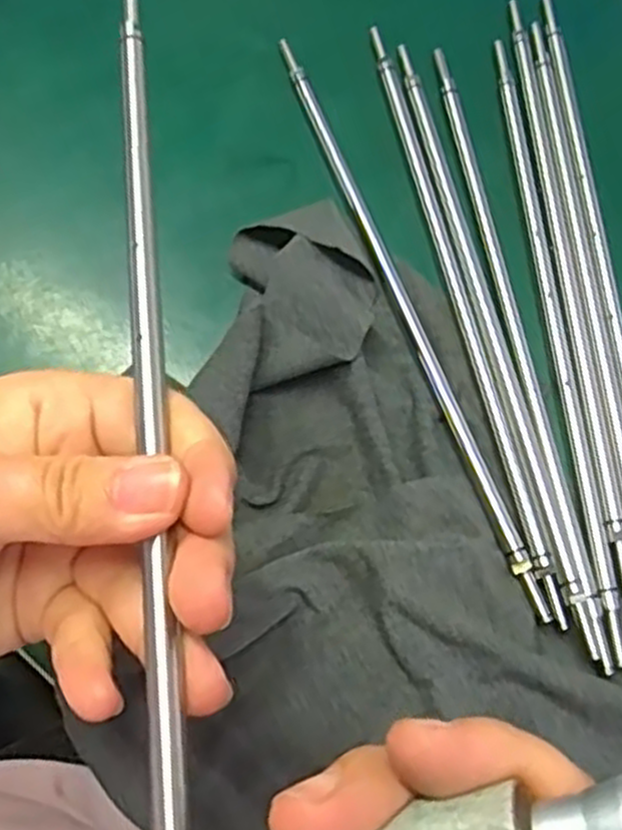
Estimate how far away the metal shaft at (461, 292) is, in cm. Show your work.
Endpoints: (374, 26), (564, 630)
Actual span ≈ 25.9 cm
Apparent span = √((564 - 374)² + (630 - 26)²) = 633 px
Focal length ≈ 790 px
Depth = focal length × actual span / apparent span = 790 × 25.9 / 633 = 32.3 cm
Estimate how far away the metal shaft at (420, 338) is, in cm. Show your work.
Endpoints: (284, 40), (548, 624)
Actual span ≈ 26.0 cm
Apparent span = √((548 - 284)² + (624 - 40)²) = 641 px
Depth = focal length × actual span / apparent span = 790 × 26.0 / 641 = 32.0 cm
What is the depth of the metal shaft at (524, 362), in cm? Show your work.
Endpoints: (437, 47), (603, 674)
Actual span ≈ 26.1 cm
Apparent span = √((603 - 437)² + (674 - 47)²) = 649 px
Depth = focal length × actual span / apparent span = 790 × 26.1 / 649 = 31.8 cm
